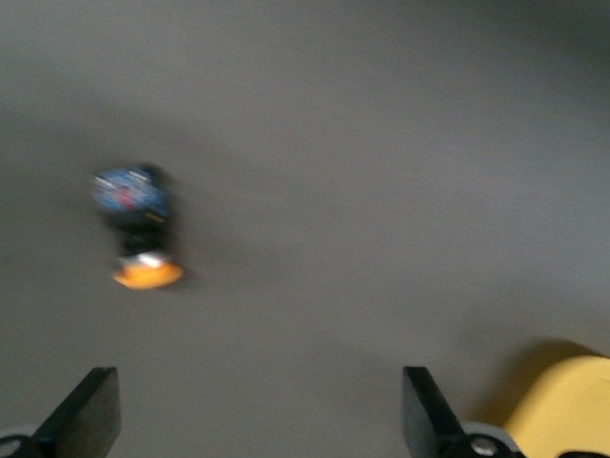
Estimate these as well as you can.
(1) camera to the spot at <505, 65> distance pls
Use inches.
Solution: 12.1 inches.
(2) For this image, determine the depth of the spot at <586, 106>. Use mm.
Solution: 312 millimetres.
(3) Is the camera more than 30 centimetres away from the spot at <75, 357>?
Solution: Yes.
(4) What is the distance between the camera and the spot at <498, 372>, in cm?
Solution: 35.8 centimetres.
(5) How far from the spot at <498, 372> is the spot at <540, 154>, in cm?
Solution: 15.8 centimetres.
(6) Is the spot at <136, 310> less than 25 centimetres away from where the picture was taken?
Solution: No.
